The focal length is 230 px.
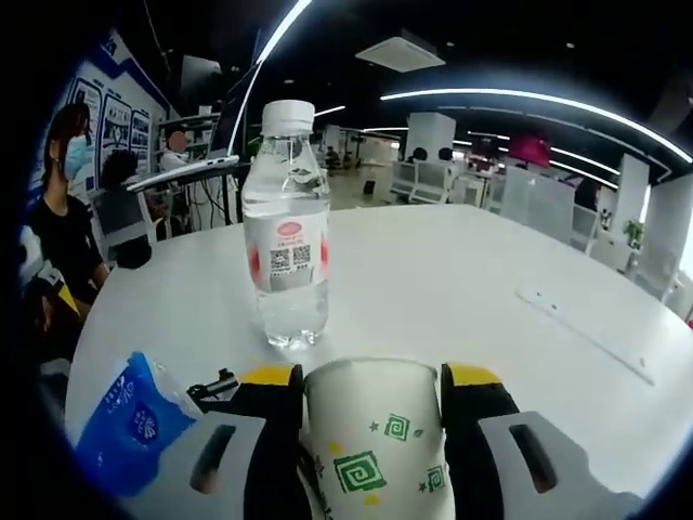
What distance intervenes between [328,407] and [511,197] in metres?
1.377

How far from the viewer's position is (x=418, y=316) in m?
0.232

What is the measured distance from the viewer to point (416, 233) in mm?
475

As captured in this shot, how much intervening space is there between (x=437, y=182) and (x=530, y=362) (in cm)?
289.8

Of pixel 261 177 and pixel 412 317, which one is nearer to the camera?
pixel 261 177

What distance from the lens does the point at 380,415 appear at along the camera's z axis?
2.89 inches

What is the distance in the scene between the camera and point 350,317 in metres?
0.222

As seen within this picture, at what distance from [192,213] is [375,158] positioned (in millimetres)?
4243

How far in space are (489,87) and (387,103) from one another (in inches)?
92.74

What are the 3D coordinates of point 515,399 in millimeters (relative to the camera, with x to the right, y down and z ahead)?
(122, 111, 136)

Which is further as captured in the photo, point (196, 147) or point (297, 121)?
point (196, 147)

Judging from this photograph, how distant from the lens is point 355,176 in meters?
4.617

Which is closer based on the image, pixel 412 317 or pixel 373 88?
pixel 412 317

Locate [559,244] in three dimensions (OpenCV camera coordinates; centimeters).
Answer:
(67.5, -7.1, 60.4)

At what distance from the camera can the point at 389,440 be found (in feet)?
0.220

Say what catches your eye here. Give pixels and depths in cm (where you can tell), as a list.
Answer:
- black cable (212, 387)
- white paper cup (374, 455): 6.2 cm
- clear water bottle (286, 271)
- desk (195, 282): 23.4 cm
- blue tissue pack (128, 420)
- long pale strip (585, 332)

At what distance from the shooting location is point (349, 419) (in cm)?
7.3

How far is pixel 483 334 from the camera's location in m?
0.210
